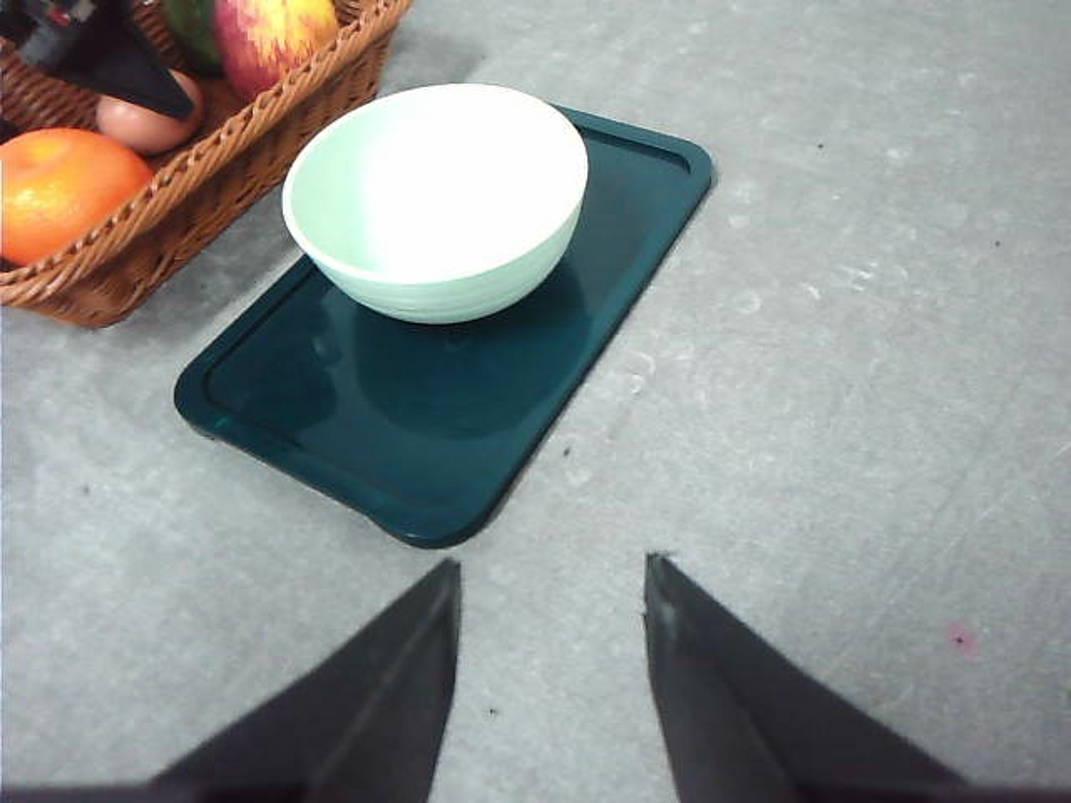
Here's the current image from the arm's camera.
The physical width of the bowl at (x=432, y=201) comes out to 127 mm.
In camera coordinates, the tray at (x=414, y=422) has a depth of 329 mm.
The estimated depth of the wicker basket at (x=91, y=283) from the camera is 344 mm.
